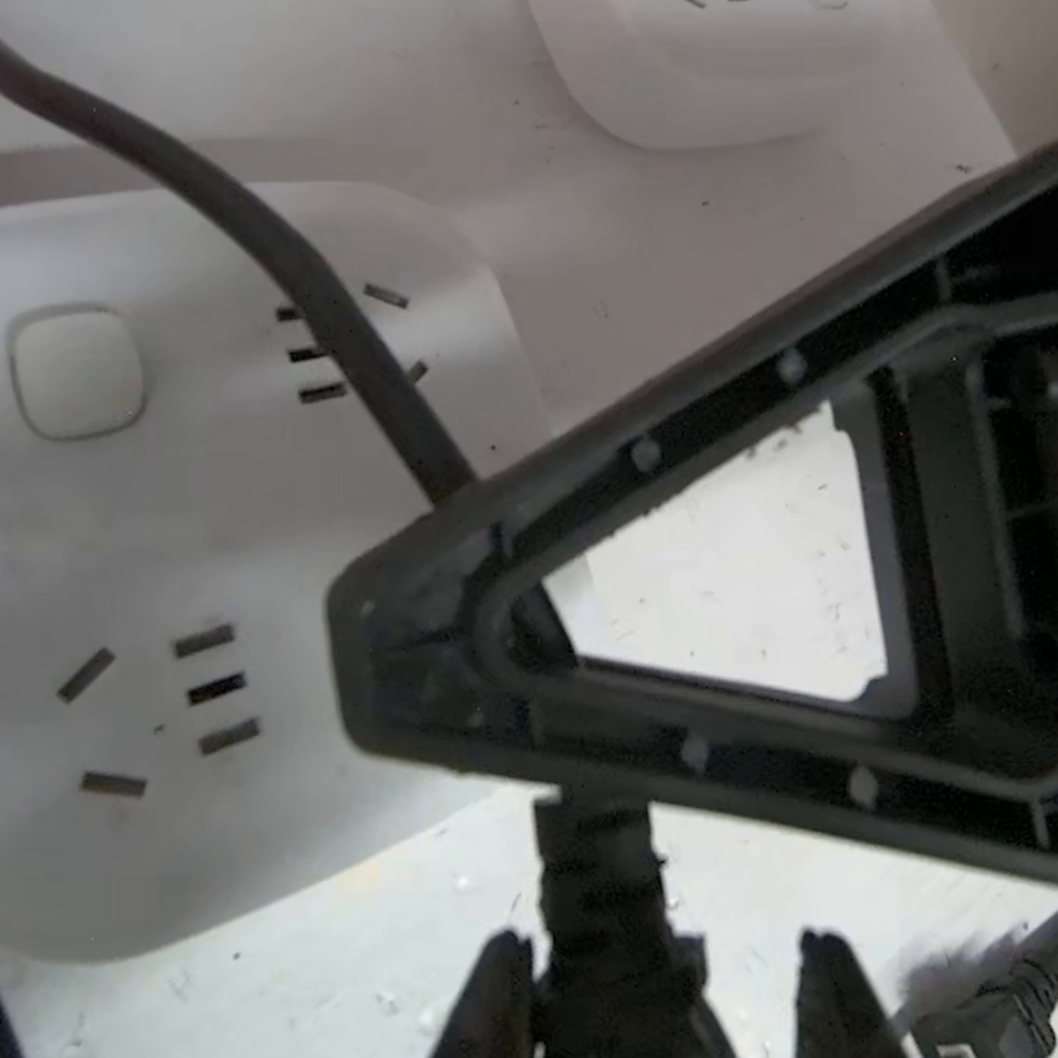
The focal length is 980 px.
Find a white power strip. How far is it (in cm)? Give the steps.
Location: (112, 479)
Edge pixels: (53, 202), (213, 922)
Apparent span = sqrt((213 - 53)**2 + (922 - 202)**2) = 738 px
True span ~ 9.5 cm
Depth = focal length * true span / apparent span = 980 * 9.5 / 738 = 12.6 cm
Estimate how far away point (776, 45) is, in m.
0.228
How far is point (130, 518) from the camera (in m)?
0.133
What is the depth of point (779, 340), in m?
0.084
